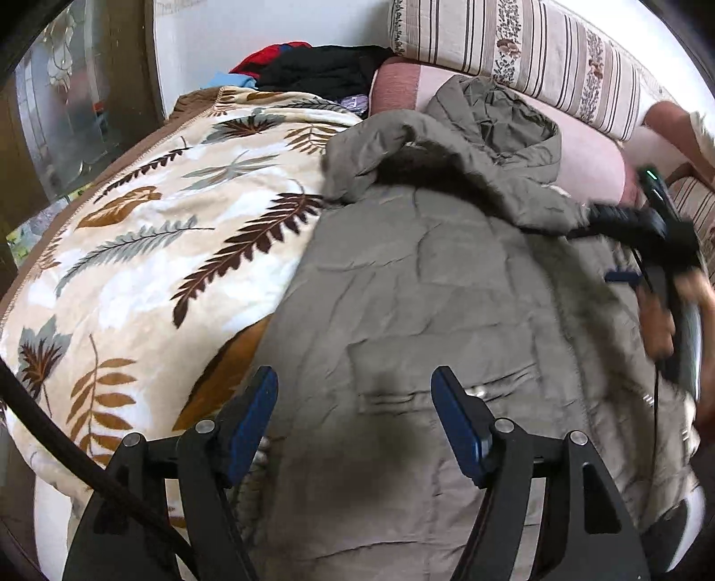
Input: I need to know if pixel column 333, row 492 is closer than 2 inches to the camera.
A: Yes
B: No
Output: B: No
Input: Where along the depth axis is pixel column 273, row 357, counting from the camera?
A: 3 inches
B: 7 inches
C: 2 inches
Output: B: 7 inches
Input: is the camera less than 50 inches away from pixel column 311, row 81
A: Yes
B: No
Output: A: Yes
